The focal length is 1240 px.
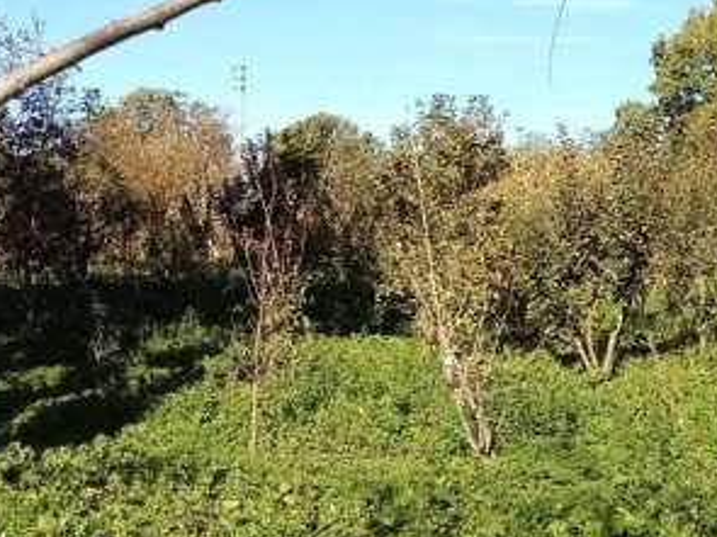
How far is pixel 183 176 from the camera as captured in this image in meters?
30.7

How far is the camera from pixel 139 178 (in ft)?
97.4

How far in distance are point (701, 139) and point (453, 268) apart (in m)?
15.3

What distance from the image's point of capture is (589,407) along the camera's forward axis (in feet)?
43.1

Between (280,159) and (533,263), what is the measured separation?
13.9 metres

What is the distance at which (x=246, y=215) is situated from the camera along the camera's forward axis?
89.2ft

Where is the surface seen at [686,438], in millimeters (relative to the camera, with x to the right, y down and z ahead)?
(2938, 1535, 11191)

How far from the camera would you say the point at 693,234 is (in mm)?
17388

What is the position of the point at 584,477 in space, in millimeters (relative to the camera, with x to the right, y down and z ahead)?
(1797, 1668, 9853)

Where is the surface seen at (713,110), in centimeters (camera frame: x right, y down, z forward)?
(1030, -452, 3748)

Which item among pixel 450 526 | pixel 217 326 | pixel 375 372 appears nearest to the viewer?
pixel 450 526

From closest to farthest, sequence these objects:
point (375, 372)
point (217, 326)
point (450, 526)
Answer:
point (450, 526)
point (375, 372)
point (217, 326)

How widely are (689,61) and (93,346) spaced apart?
118 feet

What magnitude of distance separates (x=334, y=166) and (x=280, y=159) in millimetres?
2107

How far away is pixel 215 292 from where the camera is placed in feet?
77.8

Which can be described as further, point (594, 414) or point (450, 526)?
point (594, 414)

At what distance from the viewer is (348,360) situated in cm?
1511

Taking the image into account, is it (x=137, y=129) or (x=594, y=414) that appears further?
(x=137, y=129)

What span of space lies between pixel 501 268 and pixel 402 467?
233 inches

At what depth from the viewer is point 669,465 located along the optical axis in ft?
33.3

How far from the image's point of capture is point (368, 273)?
2638 cm

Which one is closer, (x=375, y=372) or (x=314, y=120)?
(x=375, y=372)

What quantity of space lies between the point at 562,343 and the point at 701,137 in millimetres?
12891
